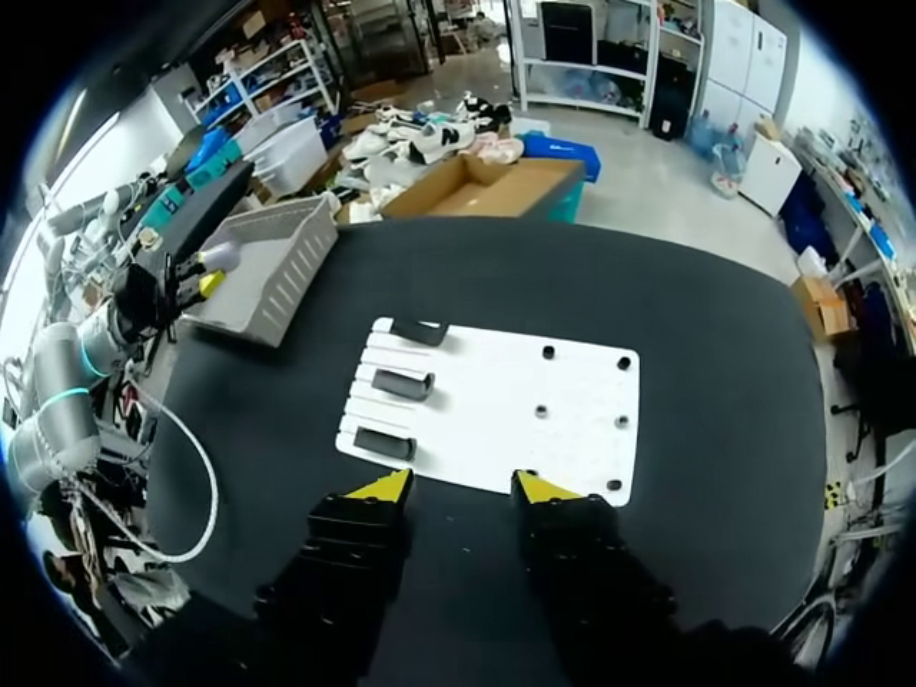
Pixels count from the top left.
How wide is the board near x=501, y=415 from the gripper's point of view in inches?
6.3 in
